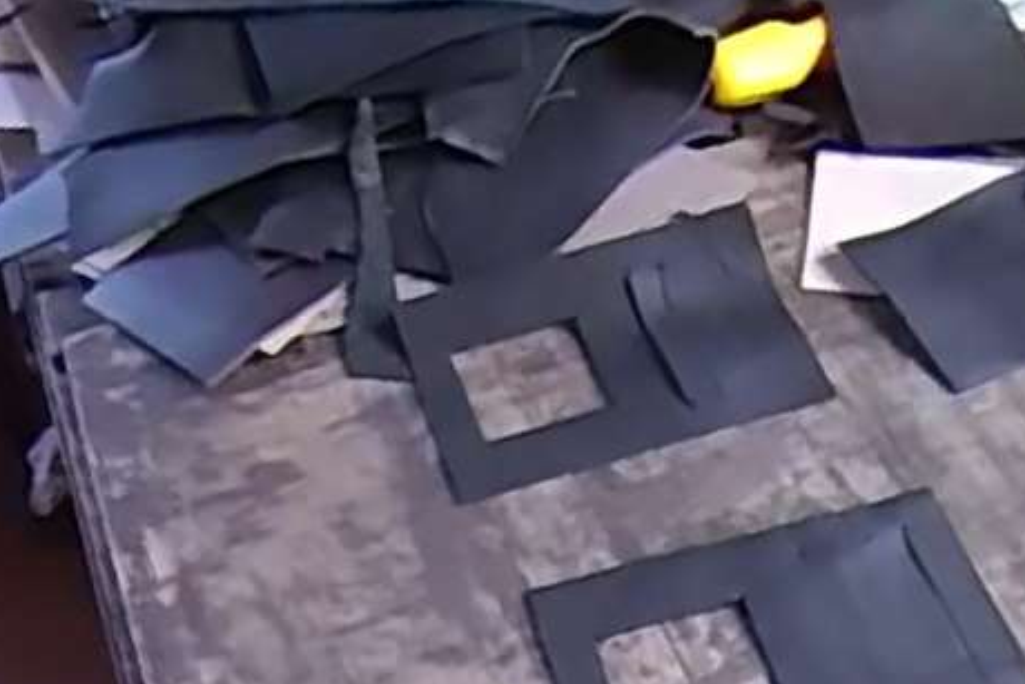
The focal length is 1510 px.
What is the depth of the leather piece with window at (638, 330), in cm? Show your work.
Edges: (419, 405), (783, 302)
Real span ≈ 13.0 cm
Span in pixels = sqrt((783 - 419)^2 + (405 - 302)^2) = 378 px
Depth = focal length * real span / span in pixels = 1510 * 13.0 / 378 = 51.9 cm
